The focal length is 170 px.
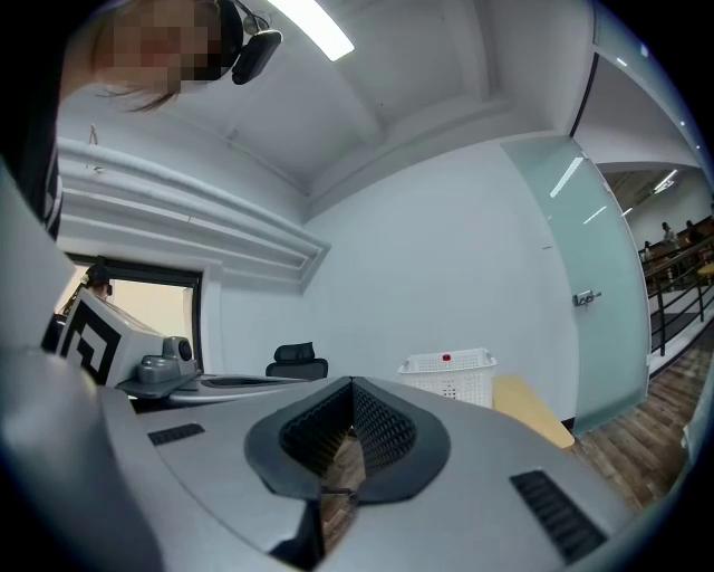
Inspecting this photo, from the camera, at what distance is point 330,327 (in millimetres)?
1682

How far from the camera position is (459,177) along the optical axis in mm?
1173

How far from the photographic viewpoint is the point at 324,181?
6.926ft

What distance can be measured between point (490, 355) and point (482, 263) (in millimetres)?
814

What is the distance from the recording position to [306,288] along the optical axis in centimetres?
190.6

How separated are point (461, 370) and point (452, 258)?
3.110 feet

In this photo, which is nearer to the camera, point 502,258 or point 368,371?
point 502,258

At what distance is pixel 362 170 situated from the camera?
1.86 metres

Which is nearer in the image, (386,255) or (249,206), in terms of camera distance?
(249,206)

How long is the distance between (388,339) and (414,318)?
27.8cm

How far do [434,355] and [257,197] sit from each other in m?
2.15

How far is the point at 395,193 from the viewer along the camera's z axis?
1.46m

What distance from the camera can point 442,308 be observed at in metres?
1.19

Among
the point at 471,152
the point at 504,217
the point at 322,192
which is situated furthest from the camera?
the point at 322,192

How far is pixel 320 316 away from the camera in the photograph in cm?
175.8

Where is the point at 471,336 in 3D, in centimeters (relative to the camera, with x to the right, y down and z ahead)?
(84.2, 34.2, 106.2)

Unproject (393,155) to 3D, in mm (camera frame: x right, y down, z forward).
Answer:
(449, -1589, 1669)
